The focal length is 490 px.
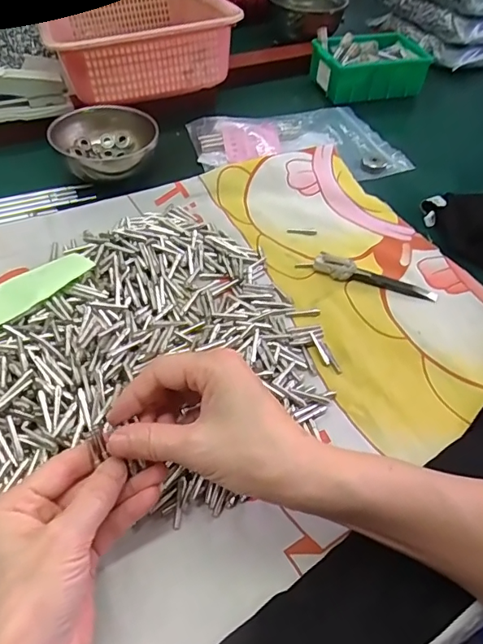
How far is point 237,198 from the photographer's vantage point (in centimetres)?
50.6

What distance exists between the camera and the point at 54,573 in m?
0.209

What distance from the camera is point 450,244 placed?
464 mm

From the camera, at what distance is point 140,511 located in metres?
0.263

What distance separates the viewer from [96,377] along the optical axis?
343 mm

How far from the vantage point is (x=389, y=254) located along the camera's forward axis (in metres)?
0.461

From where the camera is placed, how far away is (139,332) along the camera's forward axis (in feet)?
1.247

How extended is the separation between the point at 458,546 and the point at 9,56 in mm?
779

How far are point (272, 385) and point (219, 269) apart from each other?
0.132 metres

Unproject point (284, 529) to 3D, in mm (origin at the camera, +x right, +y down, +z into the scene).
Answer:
(26, 125, 295)

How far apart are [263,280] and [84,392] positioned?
0.183 m

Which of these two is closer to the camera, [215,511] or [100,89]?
[215,511]

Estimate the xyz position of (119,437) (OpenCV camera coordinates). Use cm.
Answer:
(-6.3, 6.0, 25.6)

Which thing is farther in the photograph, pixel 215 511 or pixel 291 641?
pixel 215 511

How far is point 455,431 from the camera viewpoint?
1.120ft

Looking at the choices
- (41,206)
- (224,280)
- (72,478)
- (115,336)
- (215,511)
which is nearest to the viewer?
(72,478)

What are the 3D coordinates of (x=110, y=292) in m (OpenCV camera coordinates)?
(-0.104, -0.024, 0.391)

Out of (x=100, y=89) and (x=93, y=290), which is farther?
(x=100, y=89)

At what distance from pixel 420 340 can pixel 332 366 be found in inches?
3.13

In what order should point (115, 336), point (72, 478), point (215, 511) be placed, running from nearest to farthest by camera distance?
point (72, 478) < point (215, 511) < point (115, 336)

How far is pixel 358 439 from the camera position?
0.335m

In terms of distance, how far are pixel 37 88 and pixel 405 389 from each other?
1.618 ft

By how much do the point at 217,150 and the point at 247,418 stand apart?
0.409 m
